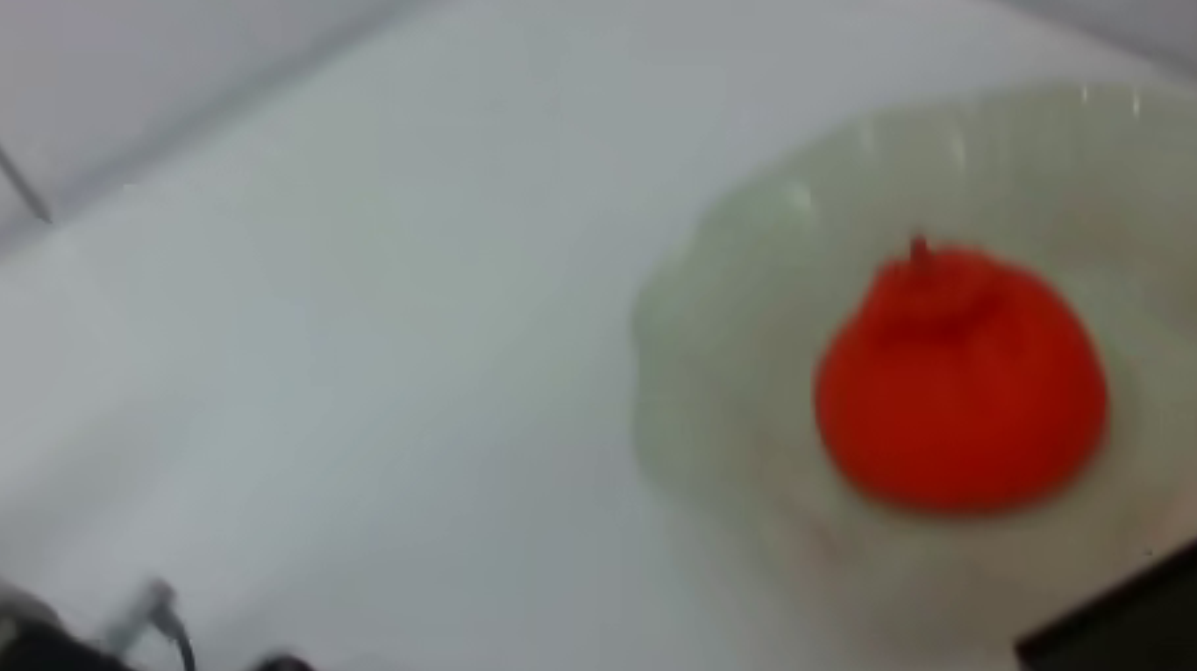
Width of the orange greater than 4.3cm? True or false?
True

What depth does the camera see the fruit plate at? Answer in a sentence.
The distance between the lens and the fruit plate is 54.6cm.

Compute the norm of the vector from the orange at pixel (953, 388) to the fruit plate at pixel (743, 332). Answer in a sentence.
A straight line from the orange to the fruit plate would be 9.2cm long.

the depth at the orange? Tell me briefly.
Looking through the camera, the orange is about 47.1cm away.

